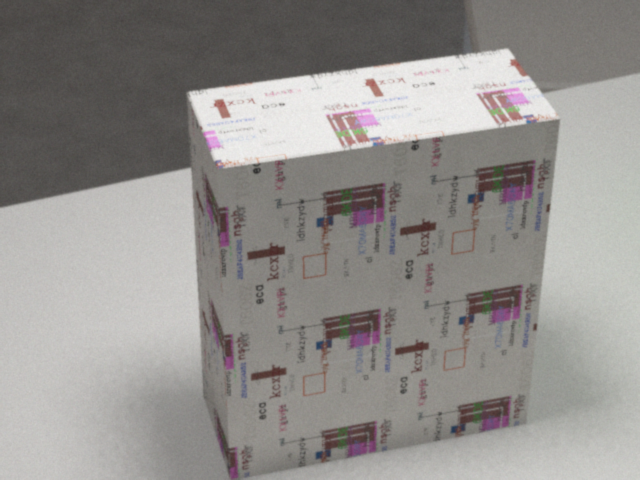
<question>For the log: distance between the box @ x=369, y=256 and the surface at x=539, y=289? I need it in metres.</question>
<answer>0.094 metres.</answer>
<question>More than 0.4 metres between the camera and the box @ x=369, y=256? (yes/no)</question>
<answer>Yes.</answer>
<question>If I'm looking through this camera, how far away is the surface at x=489, y=209? I need it in metres.</question>
<answer>0.709 metres.</answer>
<question>The surface at x=539, y=289 and the surface at x=619, y=326: which one is nearer to the camera?</question>
<answer>The surface at x=539, y=289.</answer>
